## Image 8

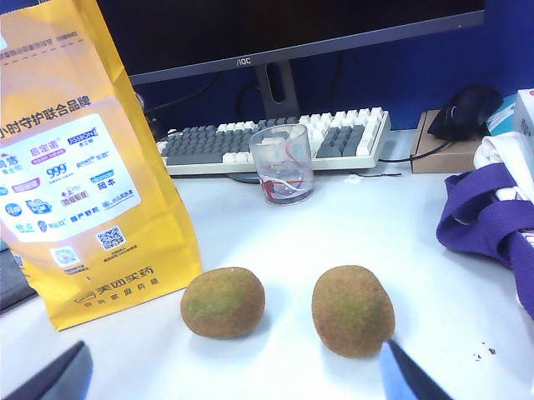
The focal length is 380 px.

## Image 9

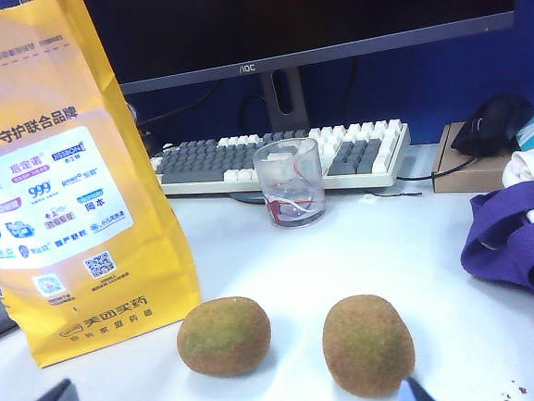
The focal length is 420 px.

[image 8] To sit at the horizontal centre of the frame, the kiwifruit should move left.
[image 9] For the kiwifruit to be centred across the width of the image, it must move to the left.
